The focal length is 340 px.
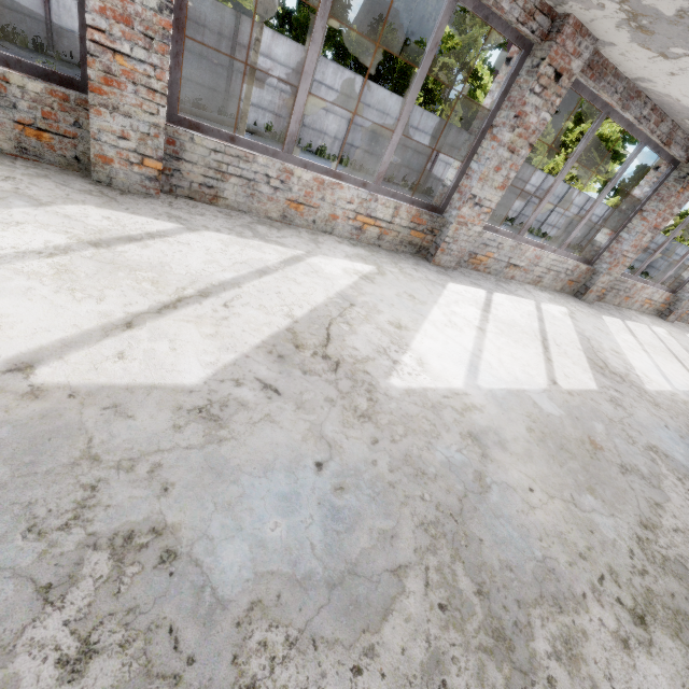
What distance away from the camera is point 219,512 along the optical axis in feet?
4.94

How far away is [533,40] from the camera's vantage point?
13.6ft

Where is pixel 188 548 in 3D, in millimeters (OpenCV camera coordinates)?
(-616, 808, 1364)

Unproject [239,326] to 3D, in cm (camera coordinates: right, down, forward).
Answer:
(-78, -13, 255)

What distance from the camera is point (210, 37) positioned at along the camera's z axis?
13.8m

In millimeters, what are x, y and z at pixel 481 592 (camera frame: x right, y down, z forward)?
(665, 1201, 1668)

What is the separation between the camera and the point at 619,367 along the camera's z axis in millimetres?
5117

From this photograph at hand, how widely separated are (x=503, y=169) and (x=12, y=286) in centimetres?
555

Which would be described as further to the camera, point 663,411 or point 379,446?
point 663,411

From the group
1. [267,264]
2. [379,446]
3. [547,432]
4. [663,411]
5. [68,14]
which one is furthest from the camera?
[68,14]

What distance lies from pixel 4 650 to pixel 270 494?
3.04 feet

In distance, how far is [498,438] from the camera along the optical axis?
8.77 feet

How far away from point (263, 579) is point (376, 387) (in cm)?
149

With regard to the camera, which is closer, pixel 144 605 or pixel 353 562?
pixel 144 605

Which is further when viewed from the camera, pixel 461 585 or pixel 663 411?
pixel 663 411

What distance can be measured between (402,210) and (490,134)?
153 cm

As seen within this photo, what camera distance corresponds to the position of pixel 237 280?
9.99ft

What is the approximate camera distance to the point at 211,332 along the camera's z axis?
2396 millimetres

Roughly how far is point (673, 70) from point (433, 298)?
382 cm

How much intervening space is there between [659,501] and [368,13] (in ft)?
330

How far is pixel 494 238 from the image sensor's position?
599 cm

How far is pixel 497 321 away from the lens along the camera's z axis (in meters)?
4.71

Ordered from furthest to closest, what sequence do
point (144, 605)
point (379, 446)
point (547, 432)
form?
point (547, 432) > point (379, 446) > point (144, 605)
